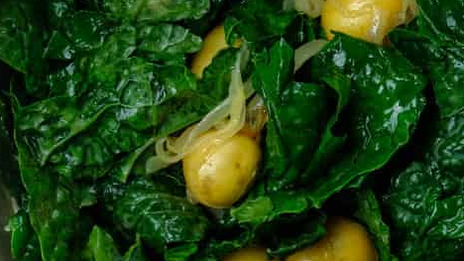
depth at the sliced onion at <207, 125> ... 21.8 inches
